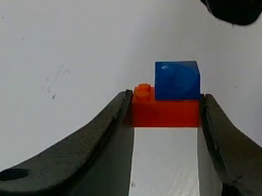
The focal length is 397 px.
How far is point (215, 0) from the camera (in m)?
0.101
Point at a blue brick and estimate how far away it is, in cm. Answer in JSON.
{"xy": [177, 79], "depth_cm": 14.0}
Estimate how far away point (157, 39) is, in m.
0.333
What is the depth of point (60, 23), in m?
0.357
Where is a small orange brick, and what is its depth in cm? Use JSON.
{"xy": [167, 111], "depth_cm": 13.9}
